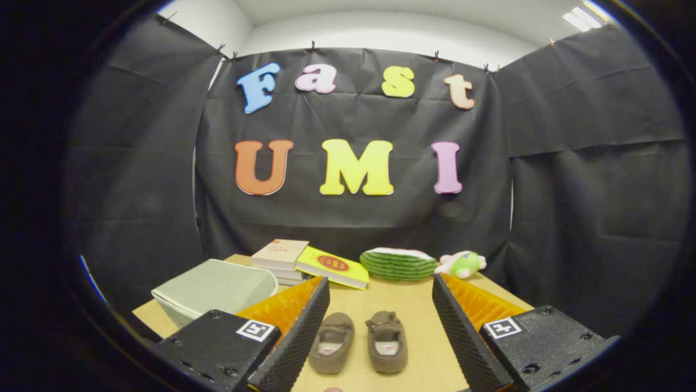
The watermelon-slice plush at (399, 265) is at a depth of 714 millimetres.
Between the yellow book at (333, 267) and the wooden table at (411, 304), the one closer to the camera is the wooden table.
Measured from the camera, the spot at pixel (404, 206) is 1031 millimetres away.
Of the spot at pixel (386, 202) and the spot at pixel (292, 243), the lower depth value goes to the spot at pixel (292, 243).
Measured in 3D, the distance from the watermelon-slice plush at (399, 265) to the yellow book at (333, 267) is 236 millimetres.
